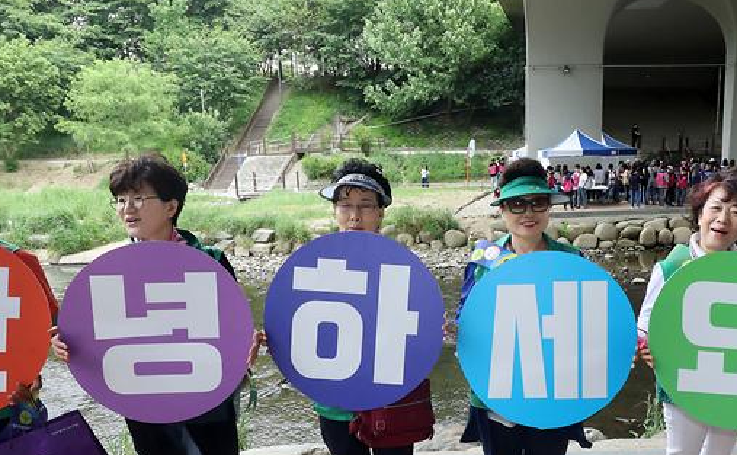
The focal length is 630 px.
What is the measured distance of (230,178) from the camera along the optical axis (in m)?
29.8

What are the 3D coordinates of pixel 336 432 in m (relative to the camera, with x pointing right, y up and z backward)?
(-0.12, -0.79, -2.38)

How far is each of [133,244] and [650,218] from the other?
14111mm

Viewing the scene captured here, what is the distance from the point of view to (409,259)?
227 cm

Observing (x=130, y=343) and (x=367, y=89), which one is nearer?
(x=130, y=343)

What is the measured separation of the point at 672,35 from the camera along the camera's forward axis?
2865cm

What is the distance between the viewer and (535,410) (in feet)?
7.31

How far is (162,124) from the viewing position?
29107 mm

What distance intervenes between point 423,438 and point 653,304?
1021 mm

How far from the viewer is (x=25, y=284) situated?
2.42 meters

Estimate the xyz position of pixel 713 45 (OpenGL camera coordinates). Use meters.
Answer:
(17.33, 9.12, -30.53)

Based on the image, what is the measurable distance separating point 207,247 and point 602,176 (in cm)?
1563

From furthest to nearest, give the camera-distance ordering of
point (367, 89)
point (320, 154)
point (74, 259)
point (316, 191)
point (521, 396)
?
point (367, 89), point (320, 154), point (316, 191), point (74, 259), point (521, 396)

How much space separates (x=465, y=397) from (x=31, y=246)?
1380 centimetres

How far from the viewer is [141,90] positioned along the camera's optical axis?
28.9 metres

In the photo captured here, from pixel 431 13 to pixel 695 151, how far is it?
47.9 feet

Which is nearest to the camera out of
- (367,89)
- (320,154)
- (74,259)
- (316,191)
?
(74,259)

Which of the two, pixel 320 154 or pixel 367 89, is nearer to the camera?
pixel 320 154

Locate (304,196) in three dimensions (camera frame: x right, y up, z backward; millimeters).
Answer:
(-1918, 907, -20051)

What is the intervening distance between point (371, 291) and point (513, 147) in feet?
100

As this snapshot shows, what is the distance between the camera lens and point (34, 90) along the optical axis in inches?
1265

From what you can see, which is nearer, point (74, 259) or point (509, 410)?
point (509, 410)

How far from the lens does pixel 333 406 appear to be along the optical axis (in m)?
2.30
